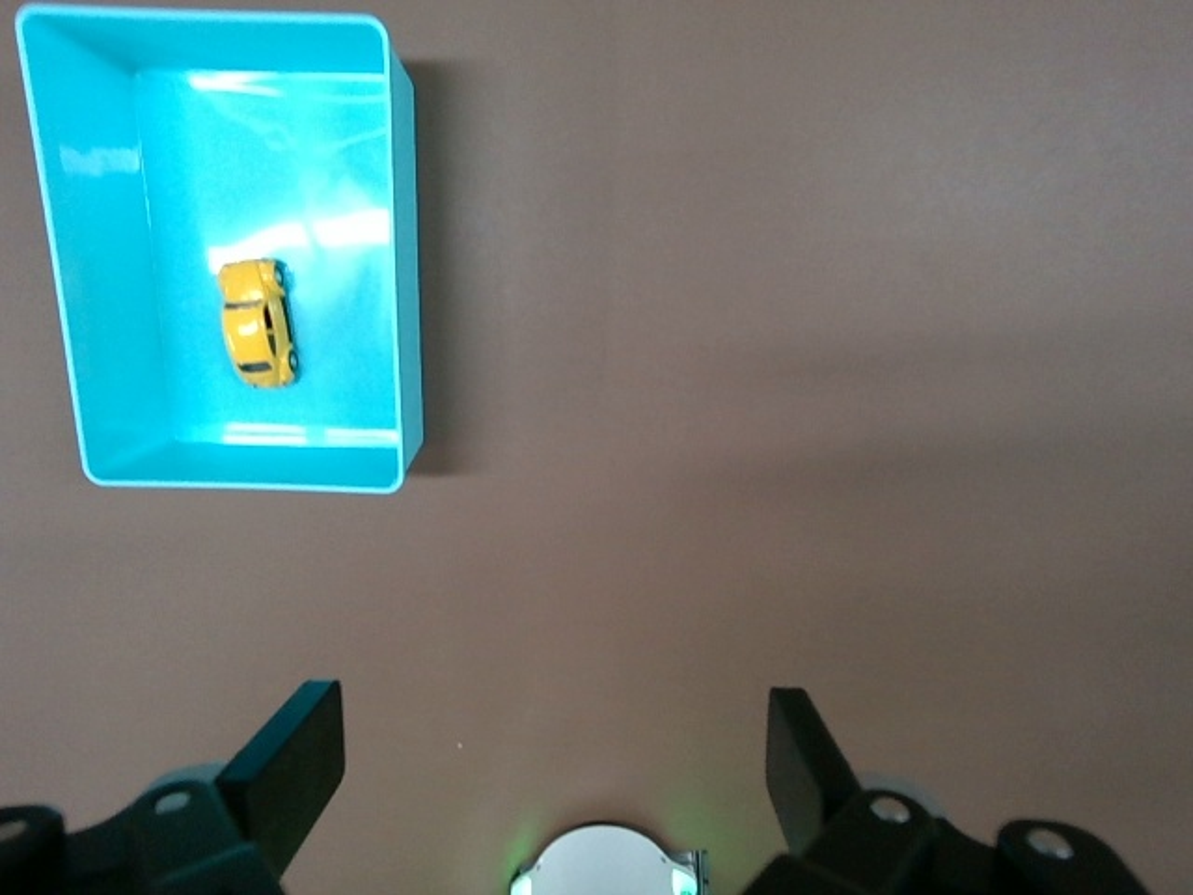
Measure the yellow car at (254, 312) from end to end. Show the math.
Physical size ≈ 10.1 cm
Endpoints: (247, 262), (266, 387)
Size in pixels = √((266 - 247)² + (387 - 262)²) = 126 px
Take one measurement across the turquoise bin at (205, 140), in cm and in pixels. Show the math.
Physical size ≈ 25.6 cm
Endpoints: (51, 253), (416, 243)
Size in pixels = √((416 - 51)² + (253 - 243)²) = 365 px
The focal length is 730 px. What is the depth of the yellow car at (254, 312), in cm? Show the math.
Distance from the camera = focal length × physical size / size in pixels = 730 × 10.1 / 126 = 58.5 cm
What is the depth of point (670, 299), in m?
0.605
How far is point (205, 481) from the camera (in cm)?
54.5
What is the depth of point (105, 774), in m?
0.714
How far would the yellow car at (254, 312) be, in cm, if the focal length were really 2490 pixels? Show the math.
Distance from the camera = focal length × physical size / size in pixels = 2490 × 10.1 / 126 = 199.6 cm
